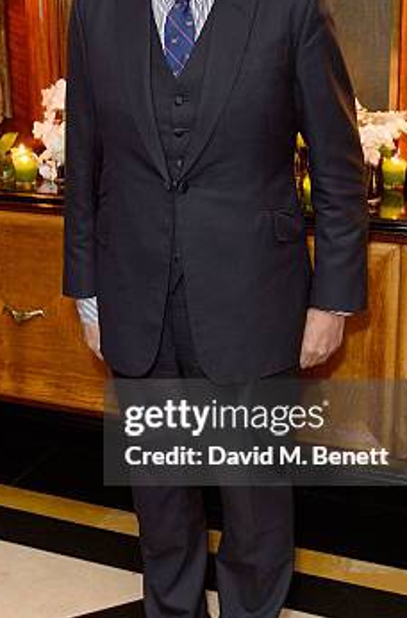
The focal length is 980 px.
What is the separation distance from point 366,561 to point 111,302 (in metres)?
1.02

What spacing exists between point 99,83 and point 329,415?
3.55ft

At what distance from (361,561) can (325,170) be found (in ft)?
3.61

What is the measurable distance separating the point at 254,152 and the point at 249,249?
0.52 feet

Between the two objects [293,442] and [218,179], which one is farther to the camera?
[293,442]

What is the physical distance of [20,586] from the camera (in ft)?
7.36

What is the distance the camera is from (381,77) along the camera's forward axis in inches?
96.1

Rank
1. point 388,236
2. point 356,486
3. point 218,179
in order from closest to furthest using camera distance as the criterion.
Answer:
point 218,179, point 388,236, point 356,486

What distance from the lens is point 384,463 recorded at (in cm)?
236

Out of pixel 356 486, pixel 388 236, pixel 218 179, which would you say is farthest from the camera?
pixel 356 486

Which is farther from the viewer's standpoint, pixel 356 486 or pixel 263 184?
pixel 356 486

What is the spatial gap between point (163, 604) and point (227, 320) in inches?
24.0

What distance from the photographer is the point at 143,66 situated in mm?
1570

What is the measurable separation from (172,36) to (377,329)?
93 centimetres

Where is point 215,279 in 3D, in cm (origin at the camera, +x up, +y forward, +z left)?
(5, 162, -2)

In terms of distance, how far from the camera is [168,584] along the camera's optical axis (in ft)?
6.16

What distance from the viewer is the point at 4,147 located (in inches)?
104

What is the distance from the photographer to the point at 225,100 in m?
1.53

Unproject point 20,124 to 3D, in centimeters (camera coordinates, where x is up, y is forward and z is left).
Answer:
(55, 287, 54)

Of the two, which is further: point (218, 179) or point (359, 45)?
point (359, 45)

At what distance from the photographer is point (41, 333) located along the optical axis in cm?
258

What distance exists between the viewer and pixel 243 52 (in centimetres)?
153

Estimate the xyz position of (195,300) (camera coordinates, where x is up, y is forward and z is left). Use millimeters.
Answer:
(14, 1625, 13)
